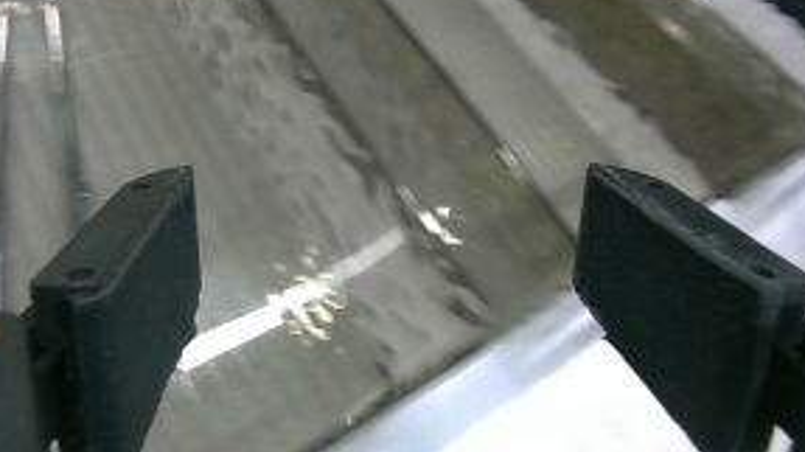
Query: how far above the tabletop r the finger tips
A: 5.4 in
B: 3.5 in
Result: A
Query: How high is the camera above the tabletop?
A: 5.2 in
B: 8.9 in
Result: B
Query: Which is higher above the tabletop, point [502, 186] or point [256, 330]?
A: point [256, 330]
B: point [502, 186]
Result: B
